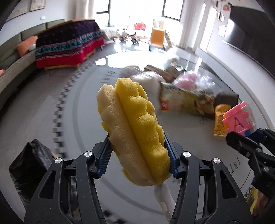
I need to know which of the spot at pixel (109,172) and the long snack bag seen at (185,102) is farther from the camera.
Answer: The long snack bag seen at (185,102)
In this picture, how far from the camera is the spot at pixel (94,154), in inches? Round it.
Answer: 3 inches
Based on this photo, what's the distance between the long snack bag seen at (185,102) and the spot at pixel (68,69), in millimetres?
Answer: 1462 millimetres
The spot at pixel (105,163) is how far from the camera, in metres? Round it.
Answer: 0.08 metres
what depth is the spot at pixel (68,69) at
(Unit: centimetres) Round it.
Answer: 111 centimetres
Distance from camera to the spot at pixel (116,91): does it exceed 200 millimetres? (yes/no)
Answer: No
